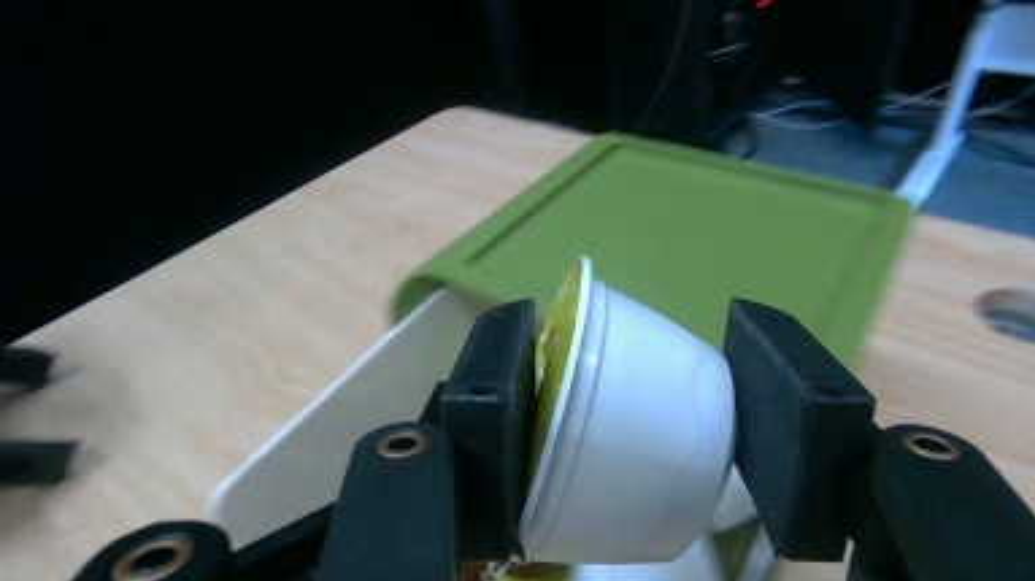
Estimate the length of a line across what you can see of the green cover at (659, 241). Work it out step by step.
Real size: about 14.2 cm
Edge pixels: (483, 223), (891, 265)
Size in pixels = sqrt((891 - 483)^2 + (265 - 223)^2) = 410 px
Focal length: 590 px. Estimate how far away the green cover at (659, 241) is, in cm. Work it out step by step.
Distance from the camera = focal length * real size / size in pixels = 590 * 14.2 / 410 = 20.4 cm
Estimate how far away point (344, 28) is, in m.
1.007
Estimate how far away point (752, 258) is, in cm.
19.9
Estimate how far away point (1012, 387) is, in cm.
30.4
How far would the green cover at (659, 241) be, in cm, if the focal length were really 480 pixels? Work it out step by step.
Distance from the camera = focal length * real size / size in pixels = 480 * 14.2 / 410 = 16.6 cm
